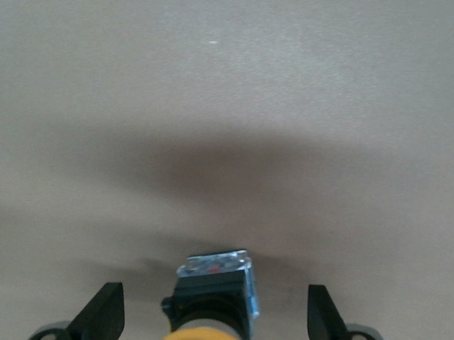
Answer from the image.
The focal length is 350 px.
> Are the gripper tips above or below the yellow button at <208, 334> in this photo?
above
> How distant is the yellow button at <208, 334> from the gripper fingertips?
around 52 millimetres
